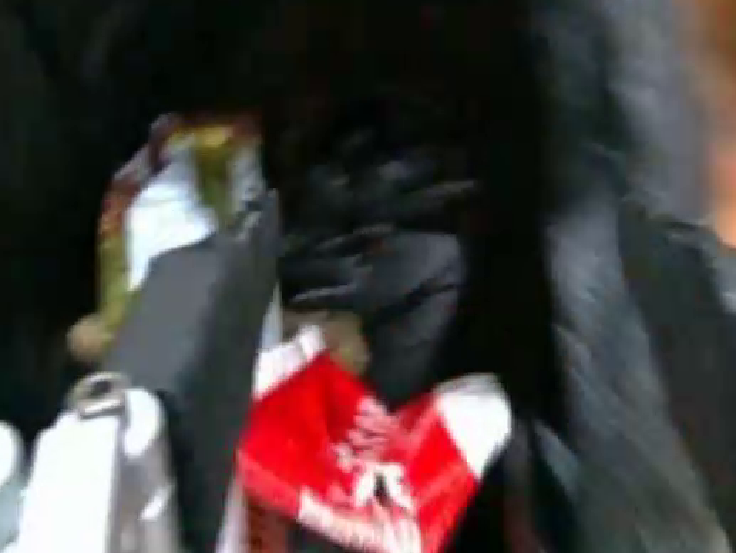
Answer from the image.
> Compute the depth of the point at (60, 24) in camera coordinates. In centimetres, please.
about 27.1 cm
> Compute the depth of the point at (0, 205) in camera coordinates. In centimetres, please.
about 26.8 cm
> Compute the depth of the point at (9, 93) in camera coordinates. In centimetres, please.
about 26.2 cm
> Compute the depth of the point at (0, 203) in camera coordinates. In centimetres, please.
about 26.8 cm
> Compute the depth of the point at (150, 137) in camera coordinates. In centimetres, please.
about 31.9 cm
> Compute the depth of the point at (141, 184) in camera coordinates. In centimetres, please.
about 30.8 cm
